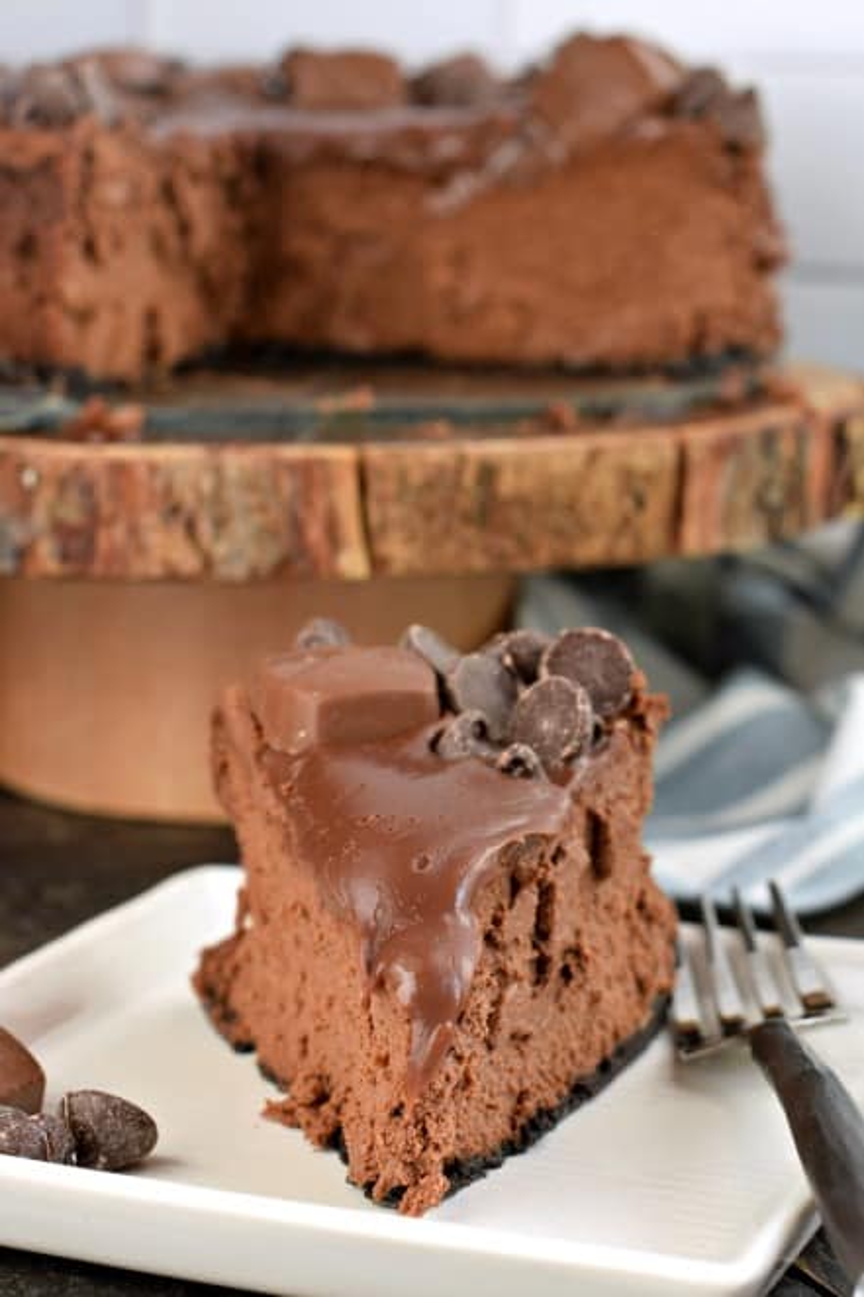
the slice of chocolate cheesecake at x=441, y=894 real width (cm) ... 8.3
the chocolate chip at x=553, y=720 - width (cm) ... 1.4
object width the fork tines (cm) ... 2.4
